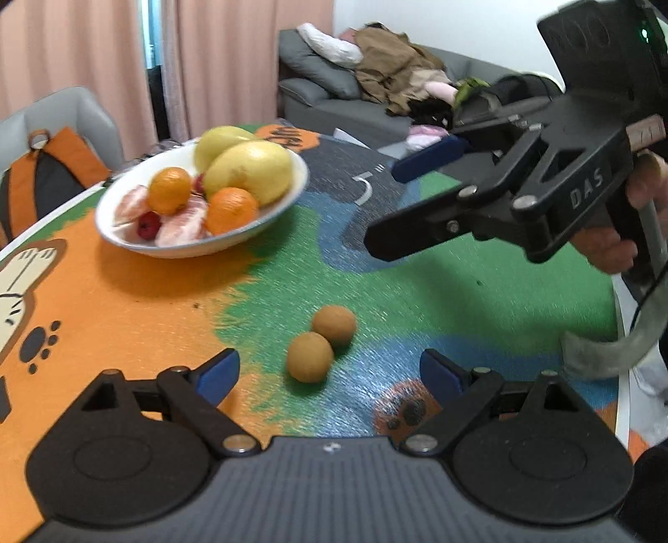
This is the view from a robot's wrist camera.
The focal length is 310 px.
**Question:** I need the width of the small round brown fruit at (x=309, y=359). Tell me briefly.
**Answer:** To fit around the small round brown fruit at (x=309, y=359), the fingers should spread 2.5 cm.

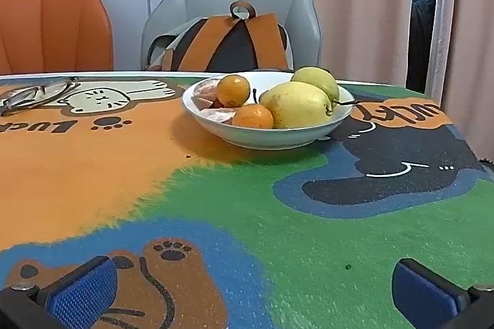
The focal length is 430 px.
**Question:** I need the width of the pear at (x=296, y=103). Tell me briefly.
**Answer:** To fit around the pear at (x=296, y=103), the fingers should spread 5.0 cm.

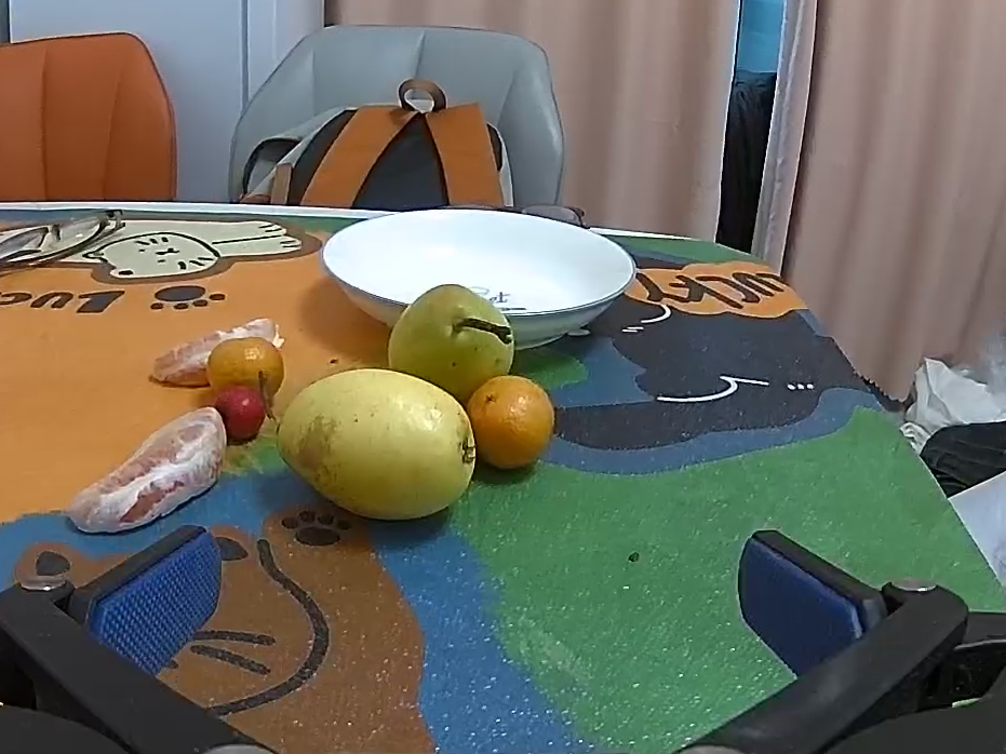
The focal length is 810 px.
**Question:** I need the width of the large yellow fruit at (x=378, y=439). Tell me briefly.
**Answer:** To fit around the large yellow fruit at (x=378, y=439), the fingers should spread 7.9 cm.

